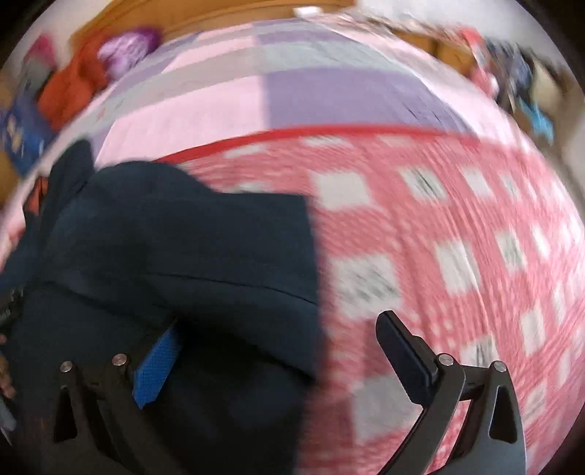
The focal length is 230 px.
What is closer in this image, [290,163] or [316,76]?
[290,163]

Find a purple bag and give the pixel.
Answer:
(128, 51)

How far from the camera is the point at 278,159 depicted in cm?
17.5

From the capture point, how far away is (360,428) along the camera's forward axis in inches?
3.30

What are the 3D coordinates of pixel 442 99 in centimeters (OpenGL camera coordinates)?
(26.5, 24.8, -25.0)

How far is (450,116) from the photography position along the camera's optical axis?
22.3cm

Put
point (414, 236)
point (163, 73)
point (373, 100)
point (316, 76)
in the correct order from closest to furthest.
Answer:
point (414, 236)
point (373, 100)
point (316, 76)
point (163, 73)

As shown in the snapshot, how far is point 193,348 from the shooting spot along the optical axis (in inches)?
4.07

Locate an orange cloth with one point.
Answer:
(70, 88)

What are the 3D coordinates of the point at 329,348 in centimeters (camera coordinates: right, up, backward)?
(2.3, -5.3, -10.7)

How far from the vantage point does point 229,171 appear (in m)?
0.174

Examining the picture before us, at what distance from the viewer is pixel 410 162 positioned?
0.169 meters

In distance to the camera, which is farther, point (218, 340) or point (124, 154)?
point (124, 154)

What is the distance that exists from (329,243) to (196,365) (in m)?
0.103

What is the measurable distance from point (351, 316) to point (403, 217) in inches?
3.14

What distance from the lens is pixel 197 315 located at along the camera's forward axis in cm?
9.9

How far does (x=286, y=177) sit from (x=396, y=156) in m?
0.103

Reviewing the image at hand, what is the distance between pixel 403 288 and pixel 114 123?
55.9cm

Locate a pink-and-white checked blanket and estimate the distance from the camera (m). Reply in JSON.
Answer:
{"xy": [457, 238], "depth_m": 0.131}

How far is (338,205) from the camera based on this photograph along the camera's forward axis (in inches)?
5.84
